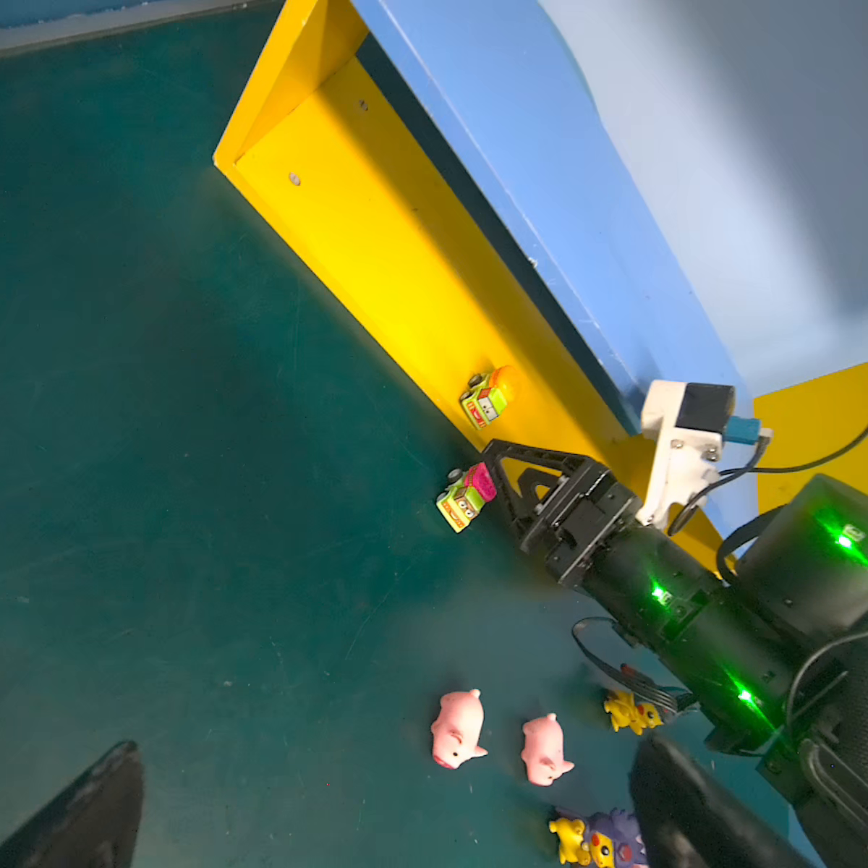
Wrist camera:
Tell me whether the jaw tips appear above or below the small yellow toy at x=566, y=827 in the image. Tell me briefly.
In the image, the jaw tips are above the small yellow toy at x=566, y=827.

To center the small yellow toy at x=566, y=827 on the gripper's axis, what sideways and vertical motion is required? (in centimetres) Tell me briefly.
You'd move 13.8 centimetres right and 31.6 centimetres down.

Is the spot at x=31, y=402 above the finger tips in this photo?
Yes.

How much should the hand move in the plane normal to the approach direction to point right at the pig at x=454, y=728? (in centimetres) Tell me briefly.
Move the gripper 4.2 centimetres right and 19.7 centimetres down.

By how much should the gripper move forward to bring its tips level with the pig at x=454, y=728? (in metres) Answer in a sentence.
Moving straight along its axis, the tool tip reaches the level of the pig at x=454, y=728 after 0.153 metres.

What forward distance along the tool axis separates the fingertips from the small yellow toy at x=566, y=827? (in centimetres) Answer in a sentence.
The remaining forward travel before the fingers are even with the small yellow toy at x=566, y=827 is 16.0 centimetres.

